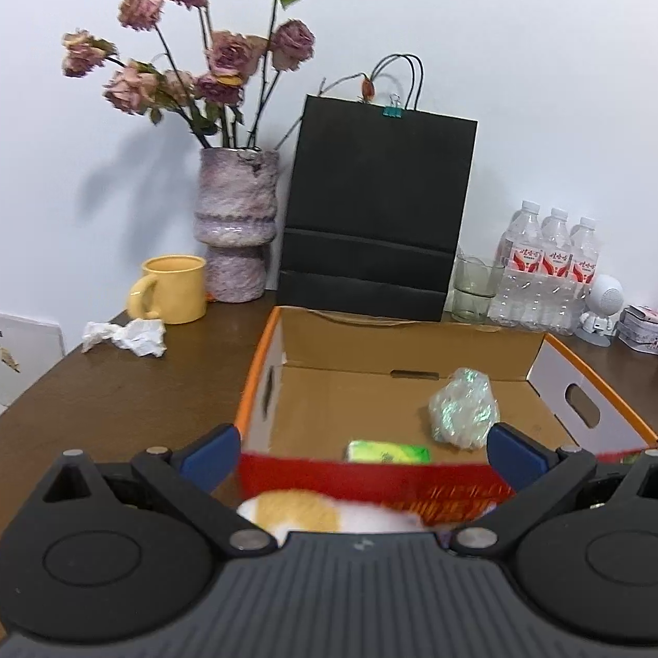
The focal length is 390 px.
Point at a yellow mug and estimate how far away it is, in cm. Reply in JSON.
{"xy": [168, 293], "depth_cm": 47.1}
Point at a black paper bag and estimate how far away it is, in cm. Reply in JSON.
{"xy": [379, 186], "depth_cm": 52.4}
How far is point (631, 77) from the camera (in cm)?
51.3
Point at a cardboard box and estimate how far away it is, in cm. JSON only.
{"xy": [330, 380], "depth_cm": 42.2}
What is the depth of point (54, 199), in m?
0.608
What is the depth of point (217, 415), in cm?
33.6
